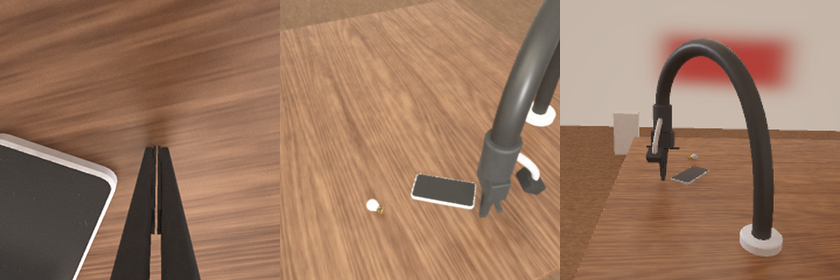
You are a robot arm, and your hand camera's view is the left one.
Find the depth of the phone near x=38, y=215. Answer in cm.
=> Relative to the camera, the phone near x=38, y=215 sits at a depth of 14.4 cm.
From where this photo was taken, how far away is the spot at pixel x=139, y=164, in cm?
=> The estimated depth of the spot at pixel x=139, y=164 from the camera is 12.9 cm.
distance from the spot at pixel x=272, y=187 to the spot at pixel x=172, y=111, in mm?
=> As the crow flies, the spot at pixel x=272, y=187 to the spot at pixel x=172, y=111 is 72 mm.
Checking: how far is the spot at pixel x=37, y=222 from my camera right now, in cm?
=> The spot at pixel x=37, y=222 is at a depth of 14.8 cm.
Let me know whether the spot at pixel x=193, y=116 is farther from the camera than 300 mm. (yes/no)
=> no
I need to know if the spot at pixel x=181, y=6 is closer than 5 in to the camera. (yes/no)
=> yes
